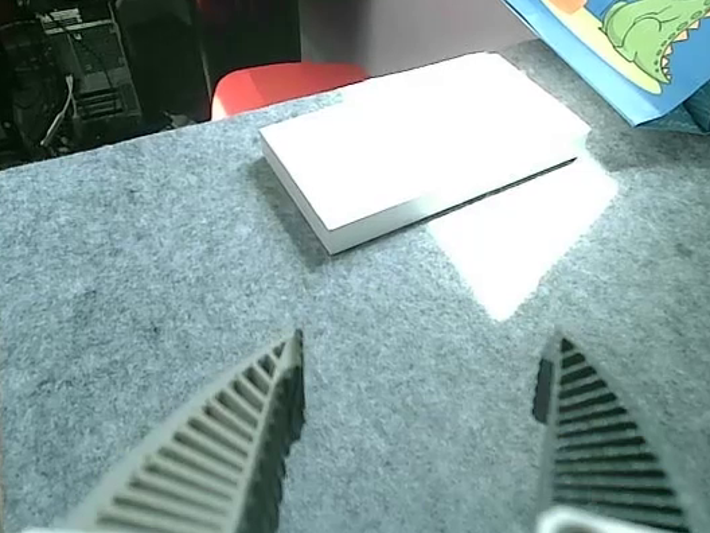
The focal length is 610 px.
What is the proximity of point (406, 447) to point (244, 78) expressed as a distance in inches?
31.24

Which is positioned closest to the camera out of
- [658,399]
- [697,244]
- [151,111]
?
[658,399]

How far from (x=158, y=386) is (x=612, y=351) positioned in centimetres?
22.3

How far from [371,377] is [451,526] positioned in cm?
7.5

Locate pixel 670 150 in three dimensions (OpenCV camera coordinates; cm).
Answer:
(21.1, -7.8, 40.6)

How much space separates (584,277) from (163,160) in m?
0.271

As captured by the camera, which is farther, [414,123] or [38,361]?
[414,123]

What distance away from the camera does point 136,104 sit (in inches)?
56.91

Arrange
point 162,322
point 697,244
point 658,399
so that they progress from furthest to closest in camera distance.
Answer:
1. point 697,244
2. point 162,322
3. point 658,399

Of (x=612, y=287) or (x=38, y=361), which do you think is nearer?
(x=38, y=361)

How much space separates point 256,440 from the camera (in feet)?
0.324

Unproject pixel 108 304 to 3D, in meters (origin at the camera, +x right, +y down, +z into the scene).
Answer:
(-0.131, 0.020, 0.324)

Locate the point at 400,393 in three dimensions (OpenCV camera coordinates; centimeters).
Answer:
(2.1, 6.0, 29.0)

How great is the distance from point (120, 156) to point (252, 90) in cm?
55.9

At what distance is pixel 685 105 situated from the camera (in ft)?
1.302

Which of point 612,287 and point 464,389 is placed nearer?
point 464,389

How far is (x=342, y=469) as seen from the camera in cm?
26.7

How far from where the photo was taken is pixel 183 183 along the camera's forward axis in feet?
1.264

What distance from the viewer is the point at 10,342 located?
30.9cm

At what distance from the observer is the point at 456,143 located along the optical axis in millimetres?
378

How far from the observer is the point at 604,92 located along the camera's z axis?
396 millimetres

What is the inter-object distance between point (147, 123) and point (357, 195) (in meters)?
1.271

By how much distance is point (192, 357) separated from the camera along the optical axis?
0.304 meters
